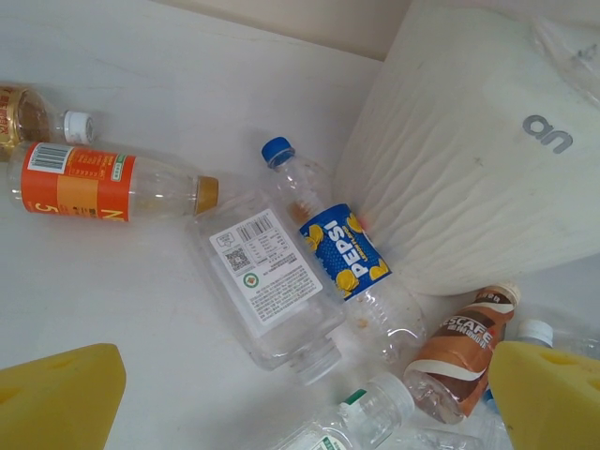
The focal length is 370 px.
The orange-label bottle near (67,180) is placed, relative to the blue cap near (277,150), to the left in this shot.
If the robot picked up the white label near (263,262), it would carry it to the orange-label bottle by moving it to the left in the frame.
